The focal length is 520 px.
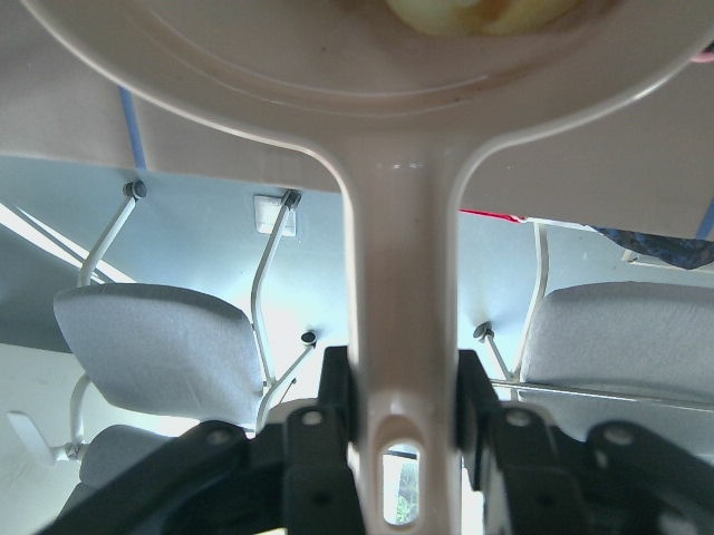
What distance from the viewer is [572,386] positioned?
1.009 meters

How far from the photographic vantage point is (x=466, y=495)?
15.6cm

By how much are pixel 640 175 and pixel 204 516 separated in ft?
1.286

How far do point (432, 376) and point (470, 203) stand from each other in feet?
0.991

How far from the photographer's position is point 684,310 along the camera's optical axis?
894mm

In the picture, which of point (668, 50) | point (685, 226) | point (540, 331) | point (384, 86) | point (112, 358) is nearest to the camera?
point (668, 50)

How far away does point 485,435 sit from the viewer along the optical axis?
0.111 metres

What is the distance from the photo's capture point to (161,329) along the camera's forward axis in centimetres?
113.0

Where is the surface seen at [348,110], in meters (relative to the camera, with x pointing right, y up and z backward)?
(-0.004, 0.045, -0.148)

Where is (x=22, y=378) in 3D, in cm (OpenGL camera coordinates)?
(-109.7, -36.5, -166.4)

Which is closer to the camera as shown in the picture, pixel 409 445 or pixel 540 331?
pixel 409 445

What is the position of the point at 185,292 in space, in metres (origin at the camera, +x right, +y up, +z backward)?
(-0.380, -0.057, -1.113)

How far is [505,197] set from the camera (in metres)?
0.411

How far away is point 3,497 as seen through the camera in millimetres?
1391

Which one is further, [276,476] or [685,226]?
[685,226]

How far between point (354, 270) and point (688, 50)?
9.6 centimetres

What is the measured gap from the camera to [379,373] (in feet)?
0.445

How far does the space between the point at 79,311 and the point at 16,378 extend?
0.766m

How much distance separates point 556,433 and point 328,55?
0.124 meters

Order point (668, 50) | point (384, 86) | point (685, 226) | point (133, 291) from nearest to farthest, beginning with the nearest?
point (668, 50) < point (384, 86) < point (685, 226) < point (133, 291)

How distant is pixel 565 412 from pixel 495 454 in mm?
1050

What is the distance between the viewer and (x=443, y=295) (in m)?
0.133

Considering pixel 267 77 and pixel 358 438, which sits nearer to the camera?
pixel 358 438
